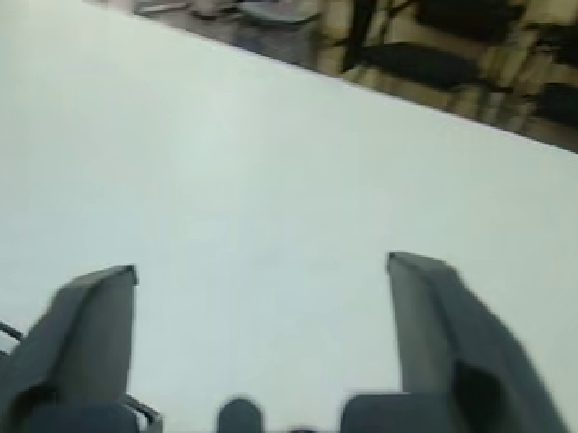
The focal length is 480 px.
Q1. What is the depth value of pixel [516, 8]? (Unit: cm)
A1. 219.6 centimeters, roughly.

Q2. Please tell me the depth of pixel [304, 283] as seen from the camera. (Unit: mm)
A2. Its depth is about 277 millimeters.

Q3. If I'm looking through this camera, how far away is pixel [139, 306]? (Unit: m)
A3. 0.235 meters, roughly.

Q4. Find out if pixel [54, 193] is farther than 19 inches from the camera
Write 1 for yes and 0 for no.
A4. 0

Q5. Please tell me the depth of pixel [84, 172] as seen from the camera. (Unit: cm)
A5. Pixel [84, 172] sits about 34.2 centimeters away.

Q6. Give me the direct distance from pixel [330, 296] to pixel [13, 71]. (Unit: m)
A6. Around 0.410 meters, point to point.

